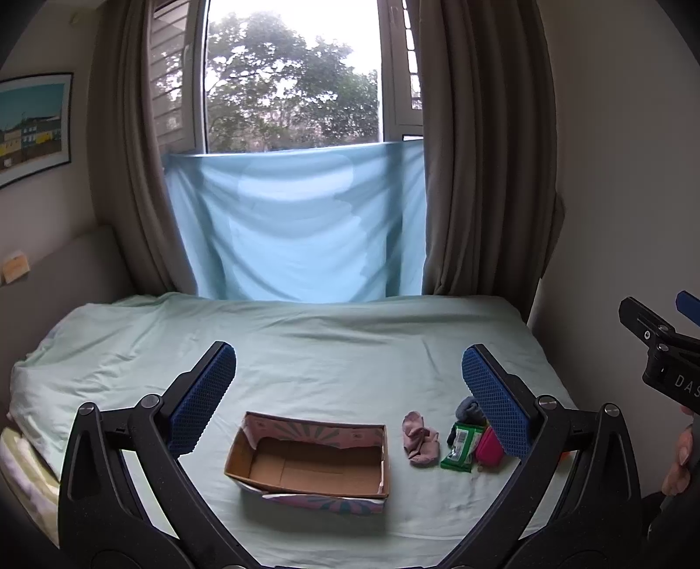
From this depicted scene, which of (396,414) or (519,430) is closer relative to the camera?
(519,430)

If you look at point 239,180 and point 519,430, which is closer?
point 519,430

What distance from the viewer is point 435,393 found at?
663 millimetres

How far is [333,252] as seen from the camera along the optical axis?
120.0 centimetres

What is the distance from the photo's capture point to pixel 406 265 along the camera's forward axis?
4.005ft

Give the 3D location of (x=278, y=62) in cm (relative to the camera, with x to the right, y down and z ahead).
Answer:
(-32.4, -97.2, 92.5)

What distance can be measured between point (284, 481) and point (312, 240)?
0.94 meters

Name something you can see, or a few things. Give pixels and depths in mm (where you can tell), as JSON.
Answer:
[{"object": "pink sock", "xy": [421, 440], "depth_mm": 516}, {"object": "headboard", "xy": [57, 279]}, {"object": "bed", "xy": [306, 350], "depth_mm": 835}, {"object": "magenta pouch", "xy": [484, 447], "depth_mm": 446}, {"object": "light blue cloth", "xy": [298, 227], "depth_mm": 1150}, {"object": "green wipes pack", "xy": [460, 447], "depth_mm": 468}]

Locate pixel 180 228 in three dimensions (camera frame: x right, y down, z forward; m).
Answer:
(-0.831, -0.223, 1.130)

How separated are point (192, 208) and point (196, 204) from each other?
0.03m

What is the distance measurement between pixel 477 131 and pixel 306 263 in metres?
0.91

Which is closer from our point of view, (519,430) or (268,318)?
(519,430)

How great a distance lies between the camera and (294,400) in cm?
65.9

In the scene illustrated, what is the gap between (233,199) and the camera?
110.6cm

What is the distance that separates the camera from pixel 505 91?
2.339 ft

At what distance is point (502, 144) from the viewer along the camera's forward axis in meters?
0.80

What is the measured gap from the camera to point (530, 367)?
683mm

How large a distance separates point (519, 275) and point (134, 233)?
5.748ft
